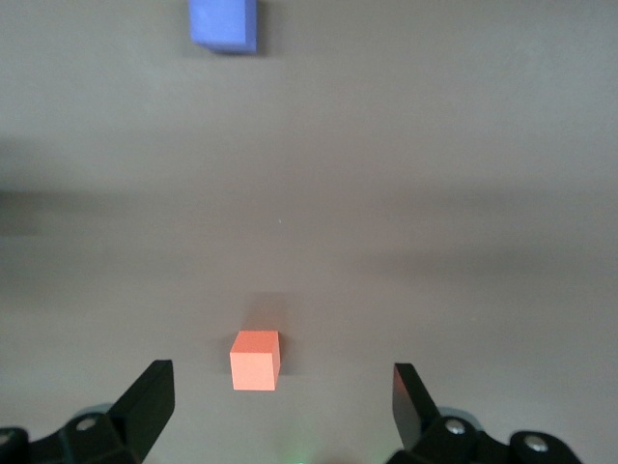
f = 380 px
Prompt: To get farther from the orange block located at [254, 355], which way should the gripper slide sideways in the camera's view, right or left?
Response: right

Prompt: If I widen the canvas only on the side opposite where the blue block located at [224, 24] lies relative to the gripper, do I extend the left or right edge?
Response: right

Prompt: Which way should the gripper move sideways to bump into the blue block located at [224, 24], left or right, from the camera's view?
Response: left

